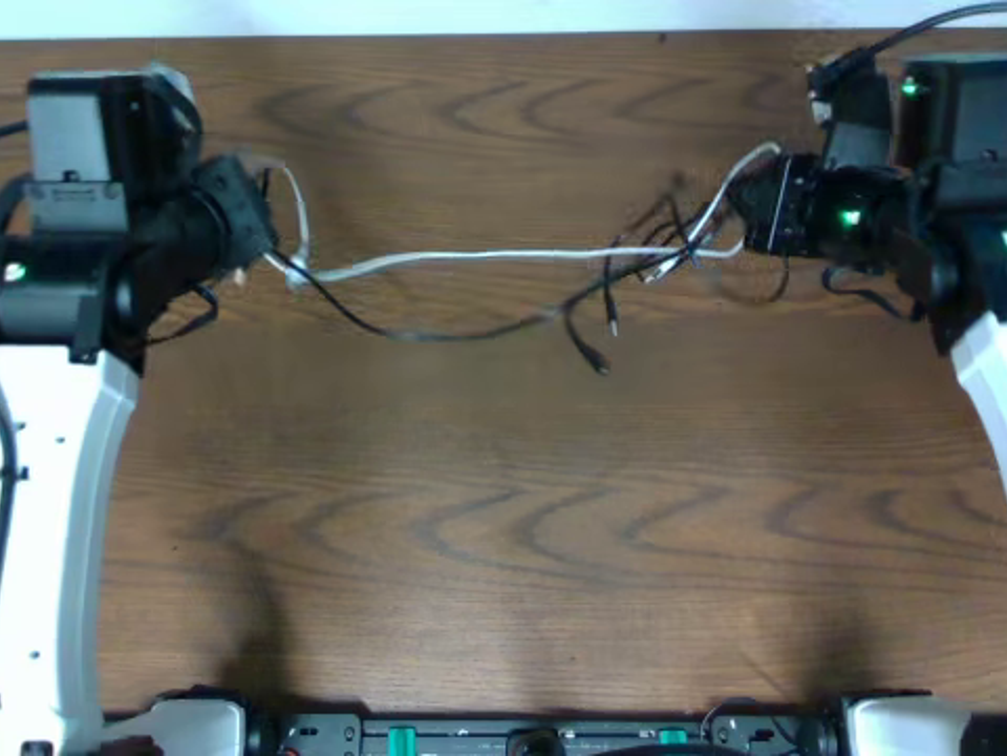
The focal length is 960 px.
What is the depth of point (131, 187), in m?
0.504
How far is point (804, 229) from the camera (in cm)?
62.0
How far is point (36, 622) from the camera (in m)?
0.402
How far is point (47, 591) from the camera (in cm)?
40.6
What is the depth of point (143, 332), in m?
0.483
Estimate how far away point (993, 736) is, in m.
0.453
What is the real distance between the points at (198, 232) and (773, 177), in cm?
36.0
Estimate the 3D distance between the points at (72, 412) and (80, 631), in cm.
9.8
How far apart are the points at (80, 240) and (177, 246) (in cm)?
9.5
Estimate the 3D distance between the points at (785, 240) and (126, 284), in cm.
40.8
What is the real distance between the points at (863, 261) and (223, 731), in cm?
52.3
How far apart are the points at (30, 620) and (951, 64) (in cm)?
53.1
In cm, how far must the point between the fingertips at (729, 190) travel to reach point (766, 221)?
10.2
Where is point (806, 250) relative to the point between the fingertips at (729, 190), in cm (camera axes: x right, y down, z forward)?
2.8, 5.6, -8.2
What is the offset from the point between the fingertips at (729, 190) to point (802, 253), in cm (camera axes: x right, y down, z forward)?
2.4, 5.8, -8.3
